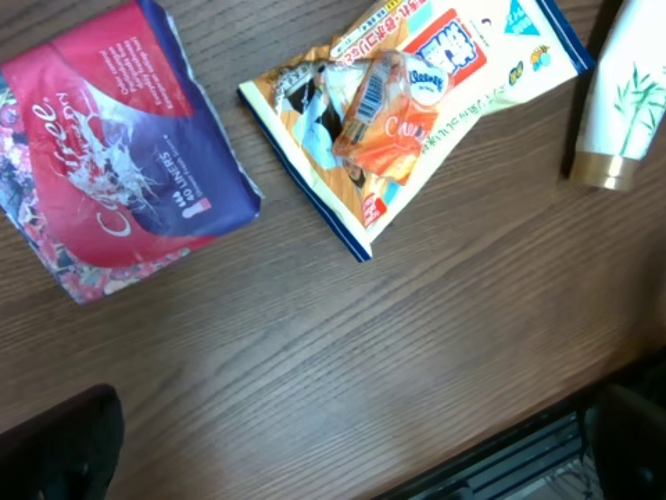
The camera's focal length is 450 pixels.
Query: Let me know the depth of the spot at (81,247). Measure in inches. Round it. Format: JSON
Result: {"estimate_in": 10}
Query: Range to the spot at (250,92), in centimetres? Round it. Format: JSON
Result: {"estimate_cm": 27}
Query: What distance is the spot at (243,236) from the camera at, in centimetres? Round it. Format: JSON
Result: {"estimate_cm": 33}
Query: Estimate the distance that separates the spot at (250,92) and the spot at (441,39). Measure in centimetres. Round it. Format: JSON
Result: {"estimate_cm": 13}
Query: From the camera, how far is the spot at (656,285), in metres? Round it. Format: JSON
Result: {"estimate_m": 0.44}
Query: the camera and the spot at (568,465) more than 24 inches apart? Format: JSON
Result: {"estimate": false}
